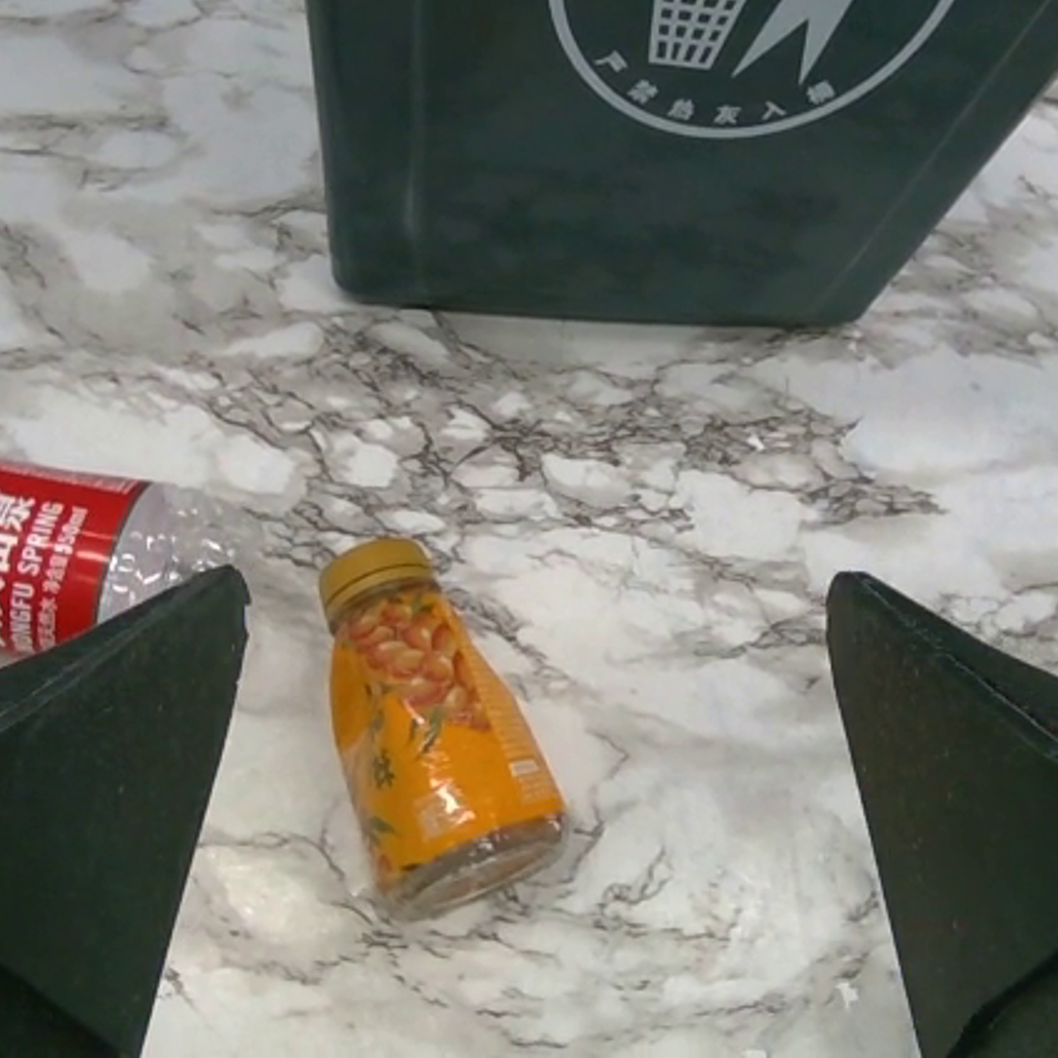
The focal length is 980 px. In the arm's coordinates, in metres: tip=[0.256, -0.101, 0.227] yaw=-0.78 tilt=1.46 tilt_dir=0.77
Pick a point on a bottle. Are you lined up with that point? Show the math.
Bottle: pixel (447, 772)
Where the gripper would land if lowered vertically: (445, 831)
Offset right in the image ≈ -0.001 m
Offset up in the image ≈ 0.017 m
Image right, in the arm's axes = (cos(yaw), sin(yaw)) = (cos(-0.78), sin(-0.78)) = (0.711, -0.703)
Image up, in the arm's axes = (-sin(yaw), cos(yaw)) = (0.703, 0.711)
Move = offset right · image right + offset up · image up = -0.001 · (0.711, -0.703) + 0.017 · (0.703, 0.711) = (0.011, 0.013) m
New position = tip + move = (0.256, -0.101) + (0.011, 0.013) = (0.267, -0.088) m
Length of the move = √(0.011² + 0.013²) = 0.017 m
Lined up (within 0.02 m)? 0.017 < 0.02, so yes
